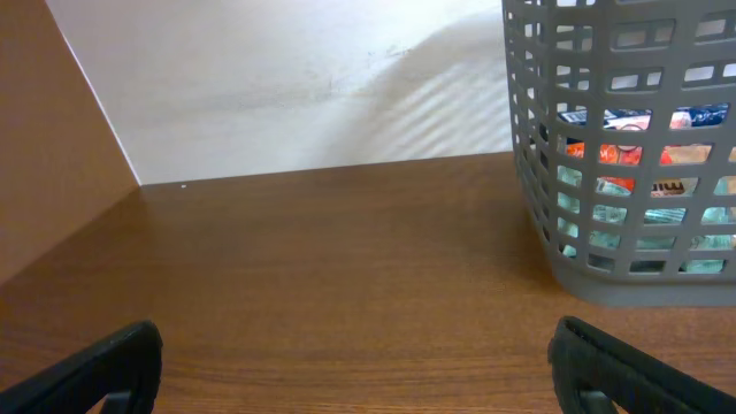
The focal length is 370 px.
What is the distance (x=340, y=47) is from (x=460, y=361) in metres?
0.46

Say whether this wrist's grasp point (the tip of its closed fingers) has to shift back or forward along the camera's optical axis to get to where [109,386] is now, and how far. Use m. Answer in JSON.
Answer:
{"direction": "back", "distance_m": 0.025}

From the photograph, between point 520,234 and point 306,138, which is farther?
point 306,138

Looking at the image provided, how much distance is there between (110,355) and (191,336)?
1.037 ft

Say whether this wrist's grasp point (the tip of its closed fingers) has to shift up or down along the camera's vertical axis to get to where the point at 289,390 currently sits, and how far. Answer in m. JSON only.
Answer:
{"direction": "down", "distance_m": 0.106}

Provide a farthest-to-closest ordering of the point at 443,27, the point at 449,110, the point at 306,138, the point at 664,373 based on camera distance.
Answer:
1. the point at 306,138
2. the point at 449,110
3. the point at 443,27
4. the point at 664,373

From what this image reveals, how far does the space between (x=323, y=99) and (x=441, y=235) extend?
0.30m

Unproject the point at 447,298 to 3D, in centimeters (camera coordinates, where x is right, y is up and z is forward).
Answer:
(7.2, -8.2, 34.5)

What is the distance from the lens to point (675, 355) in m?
0.26

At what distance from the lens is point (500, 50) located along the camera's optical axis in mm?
522

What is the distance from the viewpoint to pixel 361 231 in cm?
46.4

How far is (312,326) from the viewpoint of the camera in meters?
0.34

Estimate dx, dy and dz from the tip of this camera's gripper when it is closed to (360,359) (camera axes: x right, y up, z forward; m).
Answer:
(-0.006, -0.088, 0.206)

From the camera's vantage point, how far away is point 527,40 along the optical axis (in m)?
0.28

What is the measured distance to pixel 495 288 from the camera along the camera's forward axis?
346mm

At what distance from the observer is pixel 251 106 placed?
61.6 centimetres

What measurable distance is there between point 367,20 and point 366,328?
42.2 cm

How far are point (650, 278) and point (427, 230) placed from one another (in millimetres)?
220

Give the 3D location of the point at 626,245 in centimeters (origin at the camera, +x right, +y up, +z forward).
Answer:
(18.1, -2.6, 26.1)

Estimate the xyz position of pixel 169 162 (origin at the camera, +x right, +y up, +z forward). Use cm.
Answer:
(-37.4, 8.7, 69.5)

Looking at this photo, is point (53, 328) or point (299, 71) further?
point (299, 71)

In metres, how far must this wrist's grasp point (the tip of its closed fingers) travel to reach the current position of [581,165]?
0.21

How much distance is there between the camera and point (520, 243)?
39.7 centimetres

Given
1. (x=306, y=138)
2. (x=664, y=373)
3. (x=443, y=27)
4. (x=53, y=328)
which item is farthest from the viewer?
(x=306, y=138)

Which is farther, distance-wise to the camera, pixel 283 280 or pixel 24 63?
pixel 24 63

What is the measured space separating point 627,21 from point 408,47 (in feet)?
1.29

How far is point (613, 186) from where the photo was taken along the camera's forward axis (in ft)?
0.81
